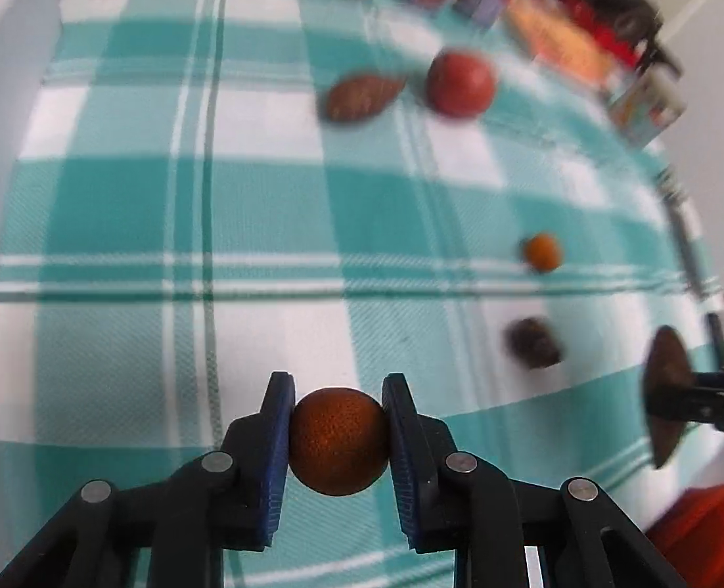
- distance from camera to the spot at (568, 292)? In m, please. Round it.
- 0.33 m
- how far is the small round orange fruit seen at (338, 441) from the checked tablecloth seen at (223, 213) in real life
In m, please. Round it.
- 0.18 m
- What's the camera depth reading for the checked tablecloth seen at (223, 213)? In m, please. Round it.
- 0.23 m
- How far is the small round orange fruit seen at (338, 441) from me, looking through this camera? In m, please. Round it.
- 0.10 m
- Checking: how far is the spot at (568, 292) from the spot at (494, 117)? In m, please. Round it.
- 0.20 m
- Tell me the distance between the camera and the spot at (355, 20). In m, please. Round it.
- 0.37 m
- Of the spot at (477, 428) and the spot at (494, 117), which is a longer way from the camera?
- the spot at (494, 117)
